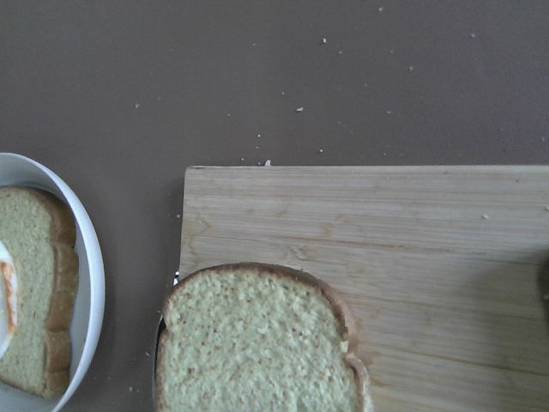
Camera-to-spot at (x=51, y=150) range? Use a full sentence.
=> The range from the camera to the spot at (x=51, y=150) is 310 millimeters.
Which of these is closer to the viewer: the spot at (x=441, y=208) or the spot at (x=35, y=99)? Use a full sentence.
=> Of the spot at (x=441, y=208) and the spot at (x=35, y=99), the lower depth value goes to the spot at (x=441, y=208).
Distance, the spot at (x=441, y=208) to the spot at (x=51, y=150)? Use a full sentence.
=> The distance from the spot at (x=441, y=208) to the spot at (x=51, y=150) is 285 millimeters.
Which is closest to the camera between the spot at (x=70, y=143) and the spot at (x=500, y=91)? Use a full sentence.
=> In this photo, of the spot at (x=70, y=143) and the spot at (x=500, y=91), the one closer to the camera is the spot at (x=500, y=91).
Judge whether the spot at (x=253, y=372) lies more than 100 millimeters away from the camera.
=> yes
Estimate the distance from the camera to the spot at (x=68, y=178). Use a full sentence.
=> The range from the camera to the spot at (x=68, y=178) is 301 millimeters.
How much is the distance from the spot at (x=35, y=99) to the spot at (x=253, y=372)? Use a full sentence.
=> A straight line from the spot at (x=35, y=99) to the spot at (x=253, y=372) would be 278 millimeters long.
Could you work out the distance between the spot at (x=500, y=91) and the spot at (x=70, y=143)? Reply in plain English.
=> Straight-line distance, the spot at (x=500, y=91) to the spot at (x=70, y=143): 287 millimeters.
